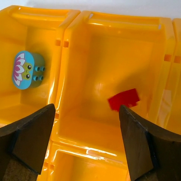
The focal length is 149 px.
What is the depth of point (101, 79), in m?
0.238
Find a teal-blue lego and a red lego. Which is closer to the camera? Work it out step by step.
Teal-blue lego: at (27, 70), depth ≈ 23.4 cm
Red lego: at (123, 99), depth ≈ 20.6 cm
Compare the depths: 20.6 < 23.4
Closer: red lego
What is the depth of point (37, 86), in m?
0.264
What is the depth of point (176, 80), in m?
0.146
